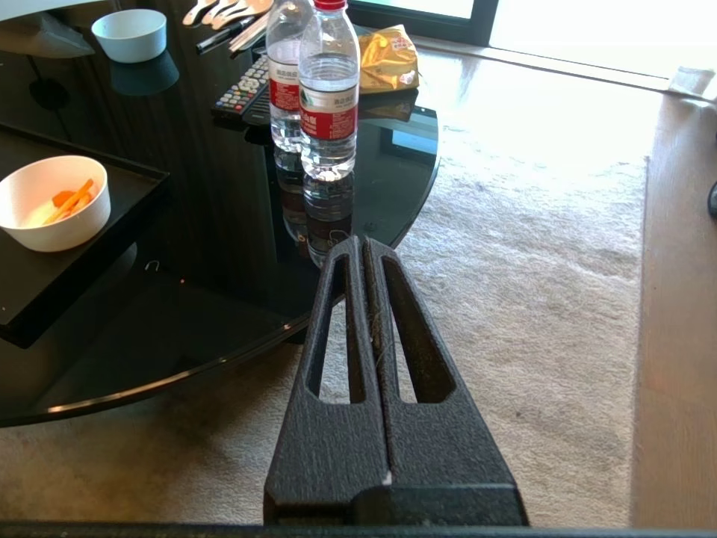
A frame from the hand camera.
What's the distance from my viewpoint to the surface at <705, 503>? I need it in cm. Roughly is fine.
Somewhere near 78 cm.

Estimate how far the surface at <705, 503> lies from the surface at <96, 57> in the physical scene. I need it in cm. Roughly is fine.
Around 124 cm, point to point.

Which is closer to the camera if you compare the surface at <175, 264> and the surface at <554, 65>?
That would be the surface at <175, 264>.

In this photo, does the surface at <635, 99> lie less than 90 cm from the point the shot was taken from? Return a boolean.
false

